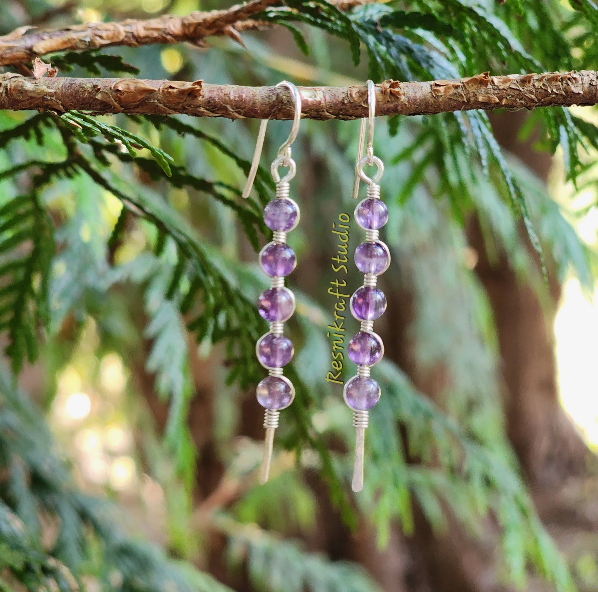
which is deeper the pair of earrings at (284, 298) or the surface at (522, 91)
[A] the surface at (522, 91) [B] the pair of earrings at (284, 298)
=> B
which is deeper the surface at (467, 92) or the silver wire loop at (368, 146)
[A] the silver wire loop at (368, 146) [B] the surface at (467, 92)
=> A
which is deeper the surface at (233, 100) or the surface at (186, 36)
[A] the surface at (186, 36) [B] the surface at (233, 100)
=> A
So how far away from us is the dangle earring at (369, 292) in this picture?
[A] 0.154 m [B] 0.272 m
=> A
How far apart are the silver wire loop at (368, 146) and the pair of earrings at (284, 298) in real space, point to point?
[A] 0.028 m [B] 0.014 m
=> A
Please determine how far apart the dangle earring at (369, 292) and the surface at (186, 36) are.
[A] 0.012 m [B] 0.105 m [C] 0.025 m [D] 0.051 m
=> D
